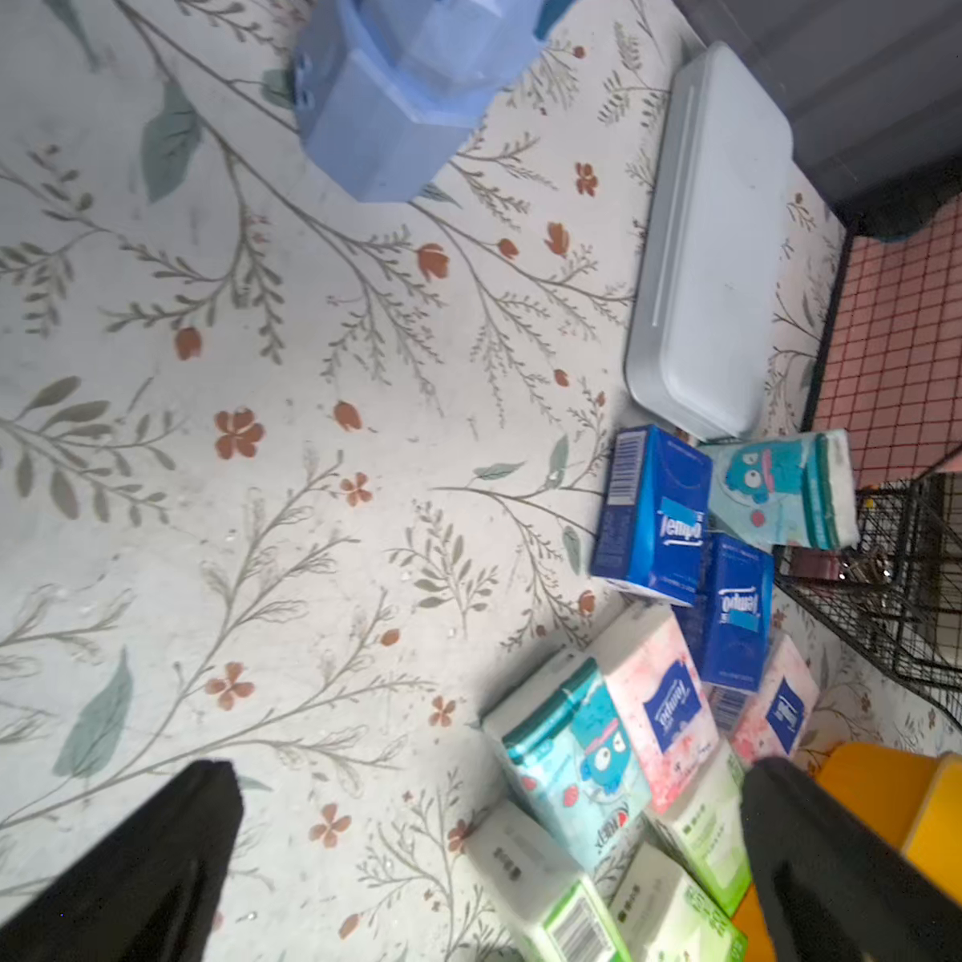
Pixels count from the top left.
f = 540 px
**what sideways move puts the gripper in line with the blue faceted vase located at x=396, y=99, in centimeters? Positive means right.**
-2.5

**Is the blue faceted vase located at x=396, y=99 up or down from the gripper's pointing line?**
up

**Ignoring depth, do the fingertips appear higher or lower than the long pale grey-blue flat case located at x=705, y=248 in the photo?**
lower

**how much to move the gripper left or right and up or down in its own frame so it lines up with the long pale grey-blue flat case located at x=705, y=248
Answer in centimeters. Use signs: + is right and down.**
(11.9, -6.2)

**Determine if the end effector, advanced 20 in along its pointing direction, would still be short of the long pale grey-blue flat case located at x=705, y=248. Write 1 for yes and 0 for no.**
0

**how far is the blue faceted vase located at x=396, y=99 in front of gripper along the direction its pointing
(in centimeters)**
13.5

